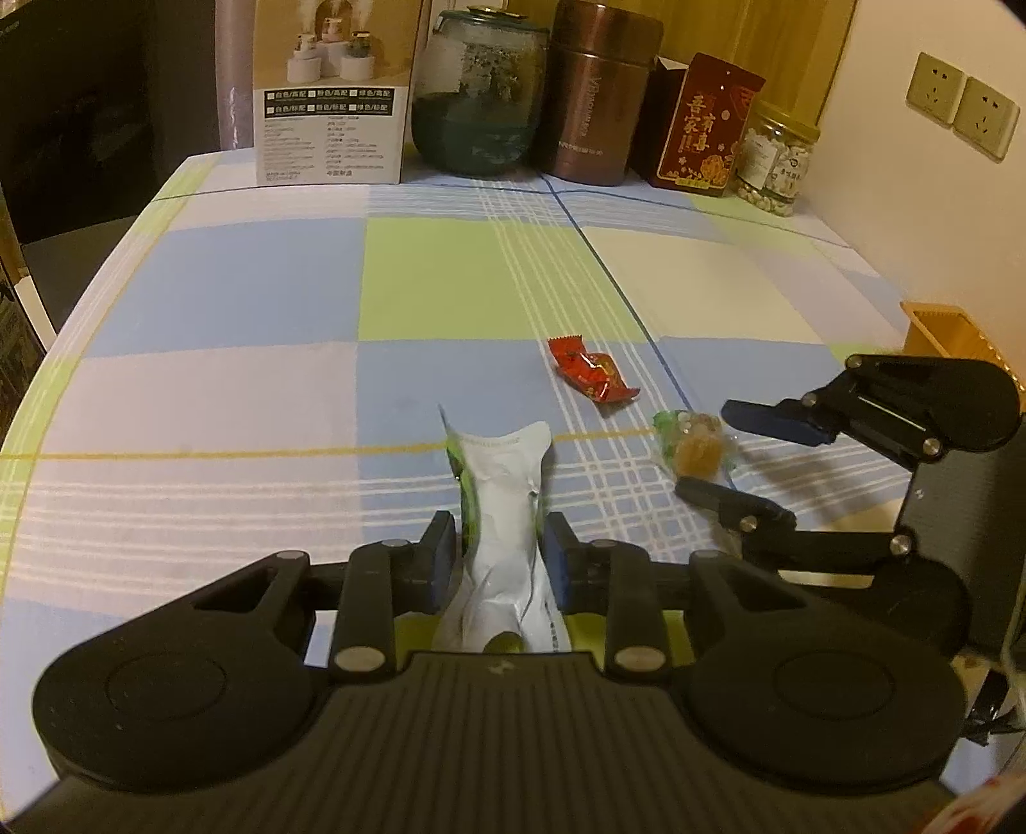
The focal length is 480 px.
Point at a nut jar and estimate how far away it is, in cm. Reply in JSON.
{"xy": [772, 163], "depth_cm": 47.8}
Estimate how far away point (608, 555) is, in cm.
10.0
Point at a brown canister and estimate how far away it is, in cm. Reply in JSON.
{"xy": [599, 96], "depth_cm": 38.9}
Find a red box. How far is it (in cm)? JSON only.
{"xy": [701, 125], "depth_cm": 42.9}
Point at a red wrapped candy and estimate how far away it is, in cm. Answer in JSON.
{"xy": [593, 376], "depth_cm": 23.9}
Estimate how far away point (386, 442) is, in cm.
20.7
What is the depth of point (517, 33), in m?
0.327
